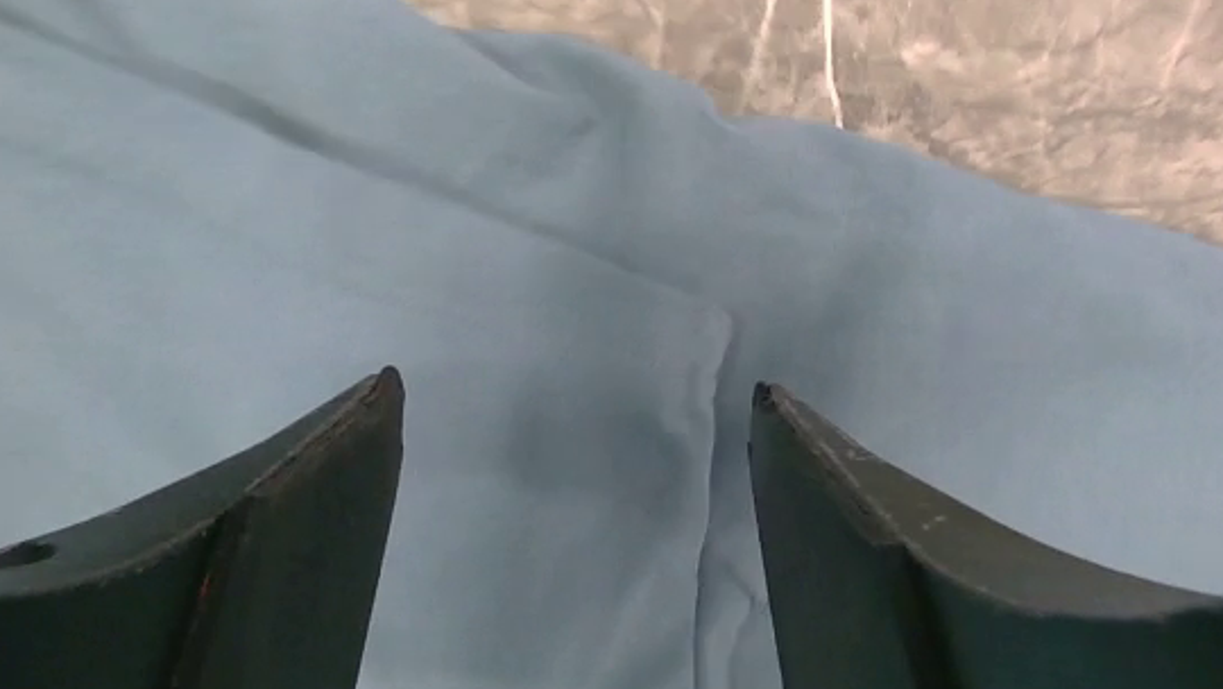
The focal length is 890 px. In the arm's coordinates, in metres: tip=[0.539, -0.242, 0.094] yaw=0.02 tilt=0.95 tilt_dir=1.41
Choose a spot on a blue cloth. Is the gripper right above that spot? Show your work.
Blue cloth: pixel (571, 309)
Spot straight below the gripper: (515, 378)
Error right in the image ≈ 0.013 m
Error up in the image ≈ 0.017 m
Image right, in the arm's axes = (cos(yaw), sin(yaw)) = (cos(0.02), sin(0.02)) = (1.000, 0.020)
Image up, in the arm's axes = (-sin(yaw), cos(yaw)) = (-0.020, 1.000)
Move = error right × image right + error up × image up = 0.013 × (1.000, 0.020) + 0.017 × (-0.020, 1.000) = (0.013, 0.017) m
Goal = tip + move = (0.539, -0.242) + (0.013, 0.017) = (0.552, -0.225) m
Distance to move = √(0.013² + 0.017²) = 0.021 m
Lined up (within 0.02 m)? 0.021 ≥ 0.02, so no
